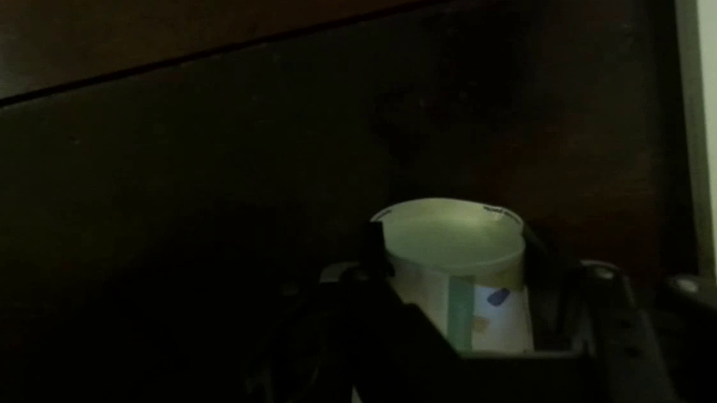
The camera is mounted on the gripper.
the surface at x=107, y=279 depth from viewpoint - 0.26 m.
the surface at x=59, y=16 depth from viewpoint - 0.21 m.
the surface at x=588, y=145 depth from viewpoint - 0.19 m.
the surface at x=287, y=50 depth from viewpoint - 0.19 m.
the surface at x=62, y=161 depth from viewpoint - 0.24 m.
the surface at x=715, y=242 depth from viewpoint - 0.18 m.
